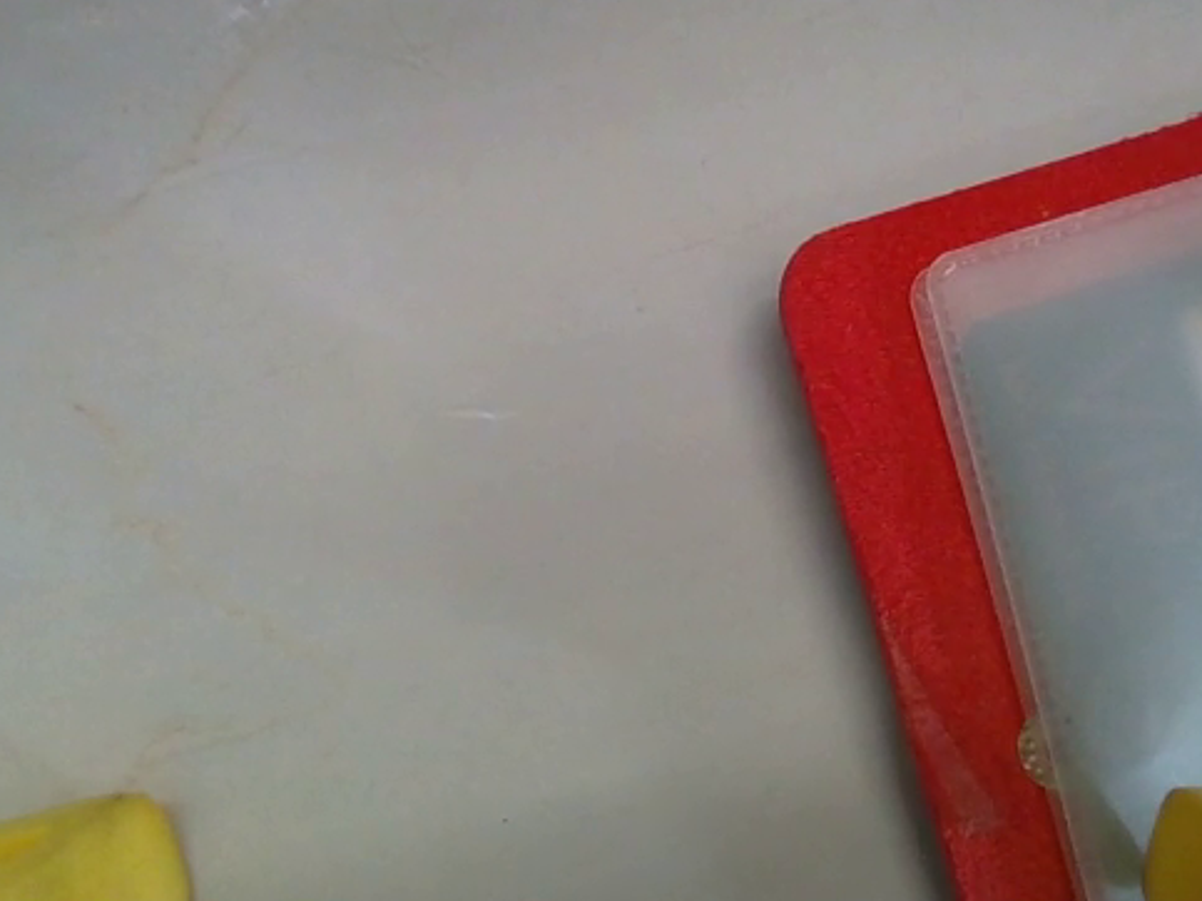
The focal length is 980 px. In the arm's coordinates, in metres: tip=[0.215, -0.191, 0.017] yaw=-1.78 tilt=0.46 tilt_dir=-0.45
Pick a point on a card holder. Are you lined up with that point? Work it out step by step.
Card holder: pixel (902, 556)
Spot straight below the gripper: (649, 827)
Gap right in the image ≈ 0.025 m
Gap up in the image ≈ 0.027 m
Image right, in the arm's axes = (cos(yaw), sin(yaw)) = (cos(-1.78), sin(-1.78)) = (-0.208, -0.978)
Image up, in the arm's axes = (-sin(yaw), cos(yaw)) = (0.978, -0.208)
Move = gap right * image right + gap up * image up = 0.025 * (-0.208, -0.978) + 0.027 * (0.978, -0.208) = (0.021, -0.030) m
Target = tip + move = (0.215, -0.191) + (0.021, -0.030) = (0.236, -0.221) m
Length of the move = sqrt(0.021^2 + (-0.030)^2) = 0.037 m
Lined up (within 0.02 m)? 0.037 >= 0.02, so no
